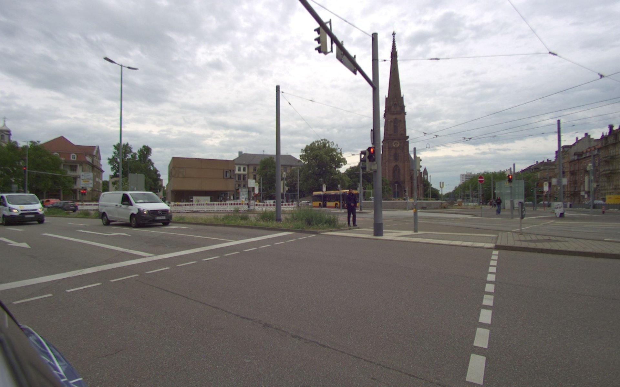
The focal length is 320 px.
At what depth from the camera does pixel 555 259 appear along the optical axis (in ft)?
22.2

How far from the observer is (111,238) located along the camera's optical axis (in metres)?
11.9

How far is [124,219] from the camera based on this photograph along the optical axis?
16911 mm

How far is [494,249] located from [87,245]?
11.6 m

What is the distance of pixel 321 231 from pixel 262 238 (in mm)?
2652

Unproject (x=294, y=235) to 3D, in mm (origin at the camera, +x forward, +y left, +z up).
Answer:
(11604, 382, -1520)

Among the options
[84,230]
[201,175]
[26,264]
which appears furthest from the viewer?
[201,175]

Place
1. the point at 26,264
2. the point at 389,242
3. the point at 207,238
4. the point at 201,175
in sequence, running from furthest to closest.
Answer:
the point at 201,175, the point at 207,238, the point at 389,242, the point at 26,264

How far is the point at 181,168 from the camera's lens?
47361 mm

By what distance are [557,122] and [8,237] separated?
117 feet

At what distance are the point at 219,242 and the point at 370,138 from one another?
628 cm

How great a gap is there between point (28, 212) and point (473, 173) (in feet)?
104

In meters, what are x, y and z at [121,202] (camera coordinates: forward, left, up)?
(17.11, 9.74, -0.51)

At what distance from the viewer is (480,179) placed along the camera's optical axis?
84.3 feet

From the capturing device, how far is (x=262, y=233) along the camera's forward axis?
12.4 m

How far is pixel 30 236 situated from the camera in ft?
43.4

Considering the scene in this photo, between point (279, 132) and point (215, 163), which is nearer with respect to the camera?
point (279, 132)

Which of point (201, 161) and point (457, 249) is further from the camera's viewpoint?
point (201, 161)

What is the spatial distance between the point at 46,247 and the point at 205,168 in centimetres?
4005

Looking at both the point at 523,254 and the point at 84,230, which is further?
the point at 84,230

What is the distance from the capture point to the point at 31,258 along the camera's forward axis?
26.5ft

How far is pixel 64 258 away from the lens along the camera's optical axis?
7.87 metres

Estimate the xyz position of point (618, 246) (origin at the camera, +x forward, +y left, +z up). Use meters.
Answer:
(7.40, -7.20, -1.20)
